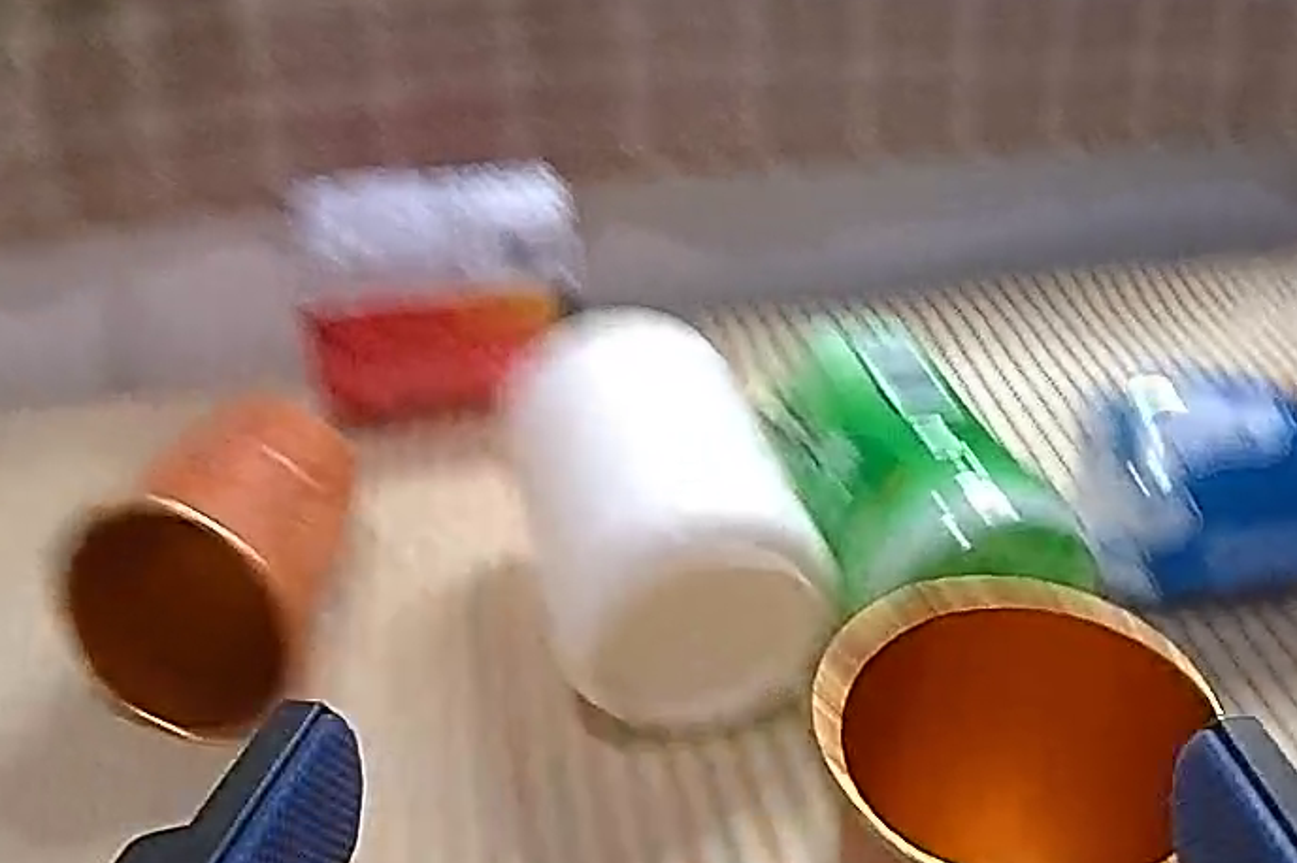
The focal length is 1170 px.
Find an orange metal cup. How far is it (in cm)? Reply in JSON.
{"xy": [189, 594], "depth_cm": 30.1}
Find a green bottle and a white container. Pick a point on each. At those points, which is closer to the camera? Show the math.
Green bottle: pixel (902, 475), depth: about 29.6 cm
White container: pixel (681, 560), depth: about 26.0 cm
Comparison: 26.0 < 29.6
Closer to the camera: white container
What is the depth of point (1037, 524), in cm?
27.8
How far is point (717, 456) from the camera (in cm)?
28.6
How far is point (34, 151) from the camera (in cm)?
38.2
